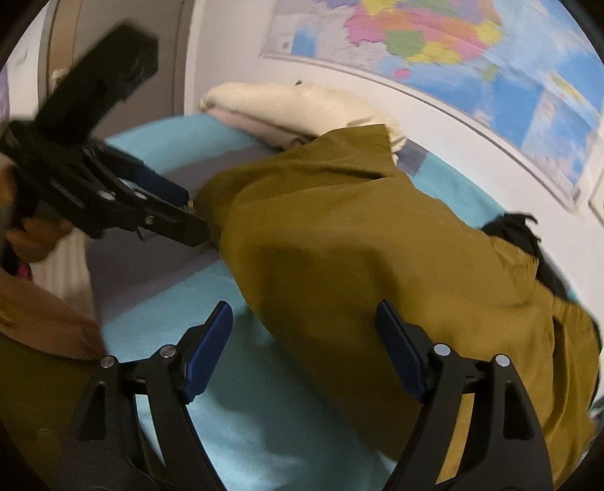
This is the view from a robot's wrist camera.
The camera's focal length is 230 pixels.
the surface at [487, 206] camera depth: 36.4 cm
the surface at [318, 51] distance from viewpoint: 46.5 cm
which farther the surface at [204, 63] or the surface at [279, 121]: the surface at [204, 63]
the surface at [157, 147] z distance from camera: 31.1 cm
the surface at [404, 73]/the surface at [338, 81] closer to camera: the surface at [404, 73]
Euclidean the surface at [487, 206]–the surface at [204, 63]: 136.7 cm
